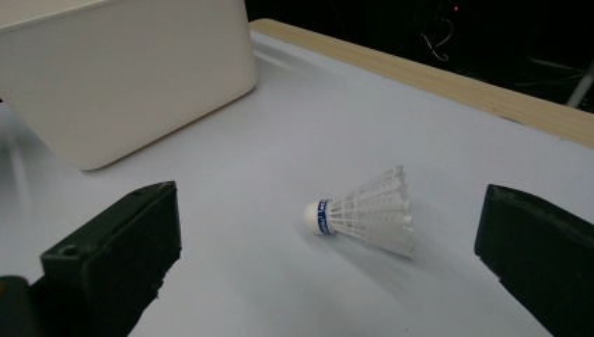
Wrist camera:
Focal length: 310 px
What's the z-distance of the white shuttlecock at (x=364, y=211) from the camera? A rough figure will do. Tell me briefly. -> The white shuttlecock at (x=364, y=211) sits 8 in from the camera.
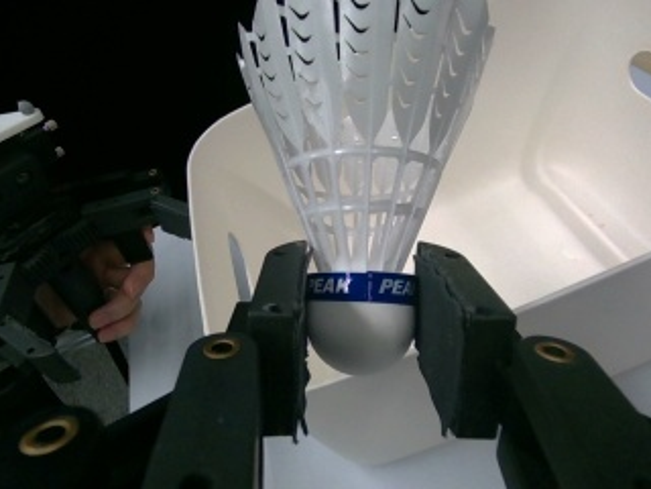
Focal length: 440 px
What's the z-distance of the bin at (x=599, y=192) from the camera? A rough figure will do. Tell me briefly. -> The bin at (x=599, y=192) sits 12 in from the camera.
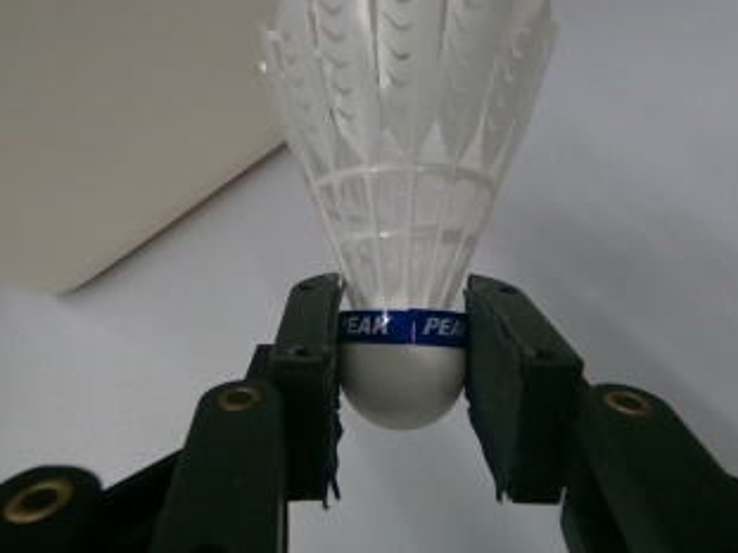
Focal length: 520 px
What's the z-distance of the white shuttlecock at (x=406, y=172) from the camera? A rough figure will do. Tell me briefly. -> The white shuttlecock at (x=406, y=172) sits 3 in from the camera.
